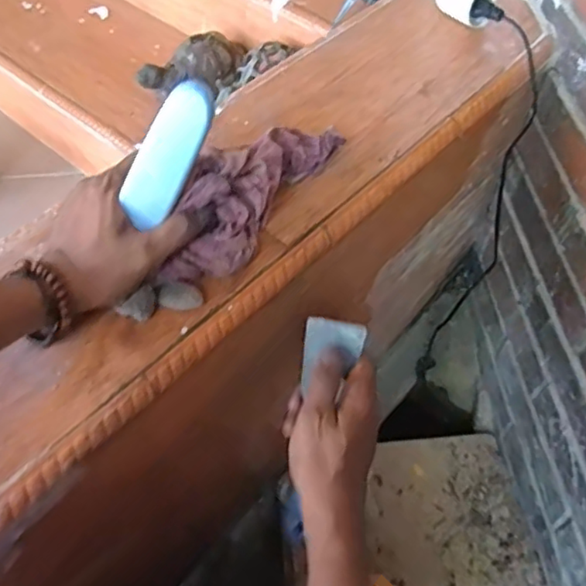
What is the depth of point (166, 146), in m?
0.41
